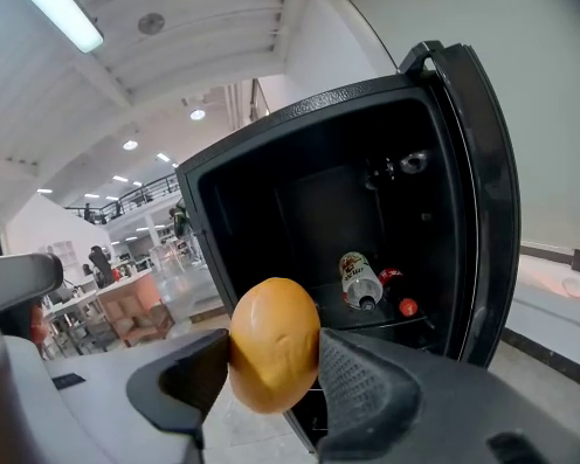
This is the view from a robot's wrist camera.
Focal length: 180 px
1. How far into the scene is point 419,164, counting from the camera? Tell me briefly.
Close to 20.7 cm.
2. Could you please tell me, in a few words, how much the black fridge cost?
Can't tell from the photo.
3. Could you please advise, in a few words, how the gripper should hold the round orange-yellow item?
Gently, without squeezing too hard.
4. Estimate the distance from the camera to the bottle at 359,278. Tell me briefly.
About 35.7 cm from the camera.
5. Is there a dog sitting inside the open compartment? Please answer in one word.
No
